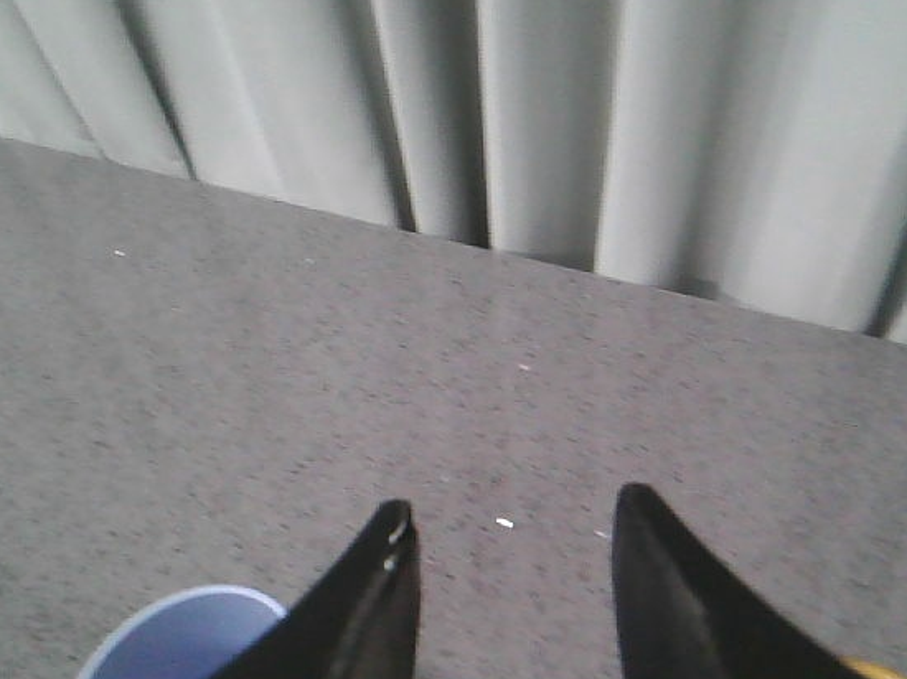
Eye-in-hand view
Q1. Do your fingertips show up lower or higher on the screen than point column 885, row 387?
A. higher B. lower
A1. B

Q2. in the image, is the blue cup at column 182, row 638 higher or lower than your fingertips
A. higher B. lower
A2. B

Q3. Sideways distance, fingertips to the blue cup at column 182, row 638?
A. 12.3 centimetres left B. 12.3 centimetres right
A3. A

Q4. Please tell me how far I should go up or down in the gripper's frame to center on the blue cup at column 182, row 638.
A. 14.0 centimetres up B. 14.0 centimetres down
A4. B

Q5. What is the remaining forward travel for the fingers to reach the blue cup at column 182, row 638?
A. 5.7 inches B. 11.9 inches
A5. A

